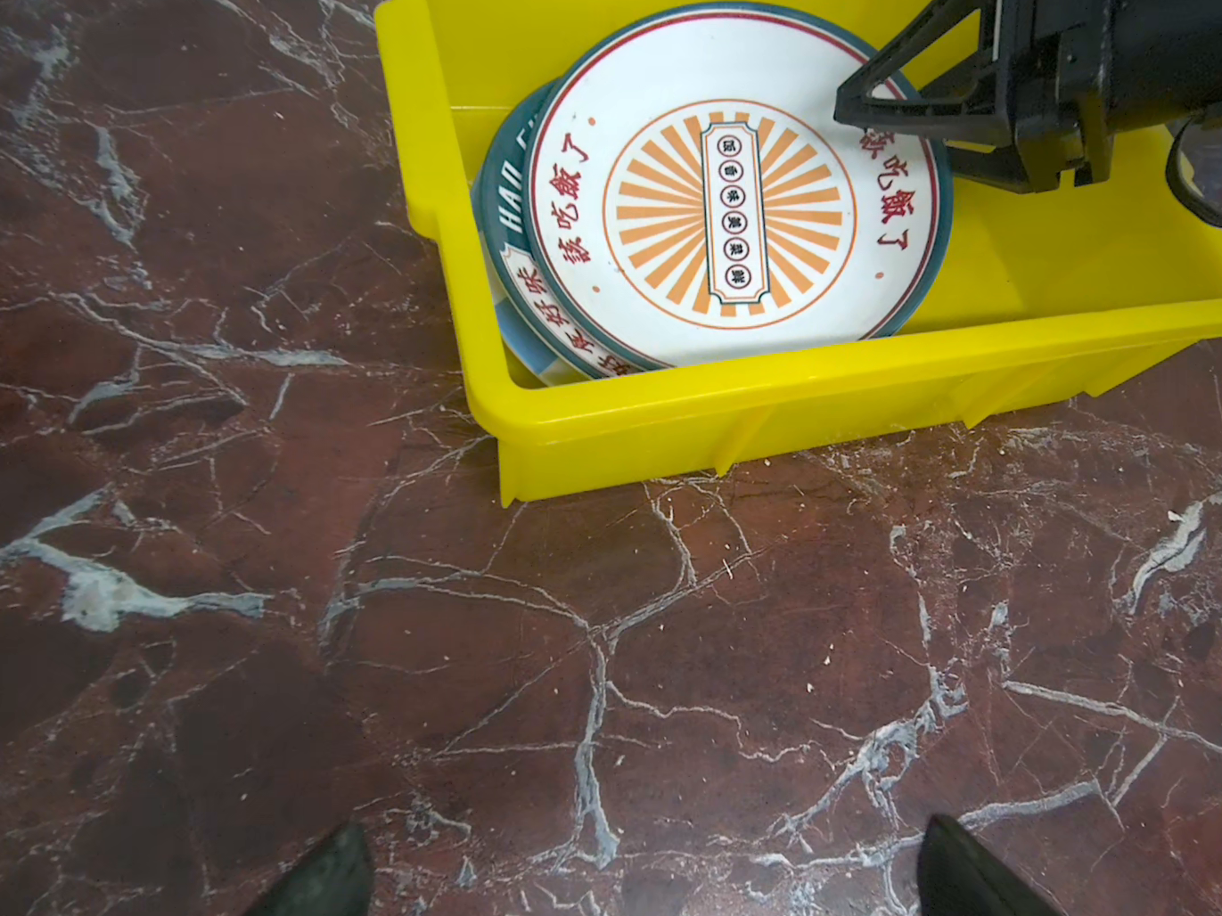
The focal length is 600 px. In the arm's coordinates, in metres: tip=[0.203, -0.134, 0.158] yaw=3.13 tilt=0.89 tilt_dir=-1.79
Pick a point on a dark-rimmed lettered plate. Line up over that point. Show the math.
Dark-rimmed lettered plate: at (517, 216)
Spot straight below the gripper: (538, 803)
Gap right in the picture ≈ -0.028 m
Gap up in the picture ≈ 0.228 m
Picture right, in the arm's axes = (cos(yaw), sin(yaw)) = (cos(3.13), sin(3.13)) = (-1.000, 0.012)
Picture up, in the arm's axes = (-sin(yaw), cos(yaw)) = (-0.012, -1.000)
Move = gap right × picture right + gap up × picture up = -0.028 × (-1.000, 0.012) + 0.228 × (-0.012, -1.000) = (0.025, -0.228) m
Goal = tip + move = (0.203, -0.134) + (0.025, -0.228) = (0.228, -0.362) m
Length of the move = √(0.025² + (-0.228)²) = 0.229 m
Lined up to begin with (within 0.02 m)? 0.229 ≥ 0.02, so no
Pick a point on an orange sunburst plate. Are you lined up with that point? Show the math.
Orange sunburst plate: at (724, 212)
Spot straight below the gripper: (538, 803)
Gap right in the picture ≈ 0.065 m
Gap up in the picture ≈ 0.238 m
Picture right, in the arm's axes = (cos(yaw), sin(yaw)) = (cos(3.13), sin(3.13)) = (-1.000, 0.012)
Picture up, in the arm's axes = (-sin(yaw), cos(yaw)) = (-0.012, -1.000)
Move = gap right × picture right + gap up × picture up = 0.065 × (-1.000, 0.012) + 0.238 × (-0.012, -1.000) = (-0.068, -0.237) m
Goal = tip + move = (0.203, -0.134) + (-0.068, -0.237) = (0.135, -0.371) m
Length of the move = √((-0.068)² + (-0.237)²) = 0.247 m
Lined up (within 0.02 m)? 0.247 ≥ 0.02, so no
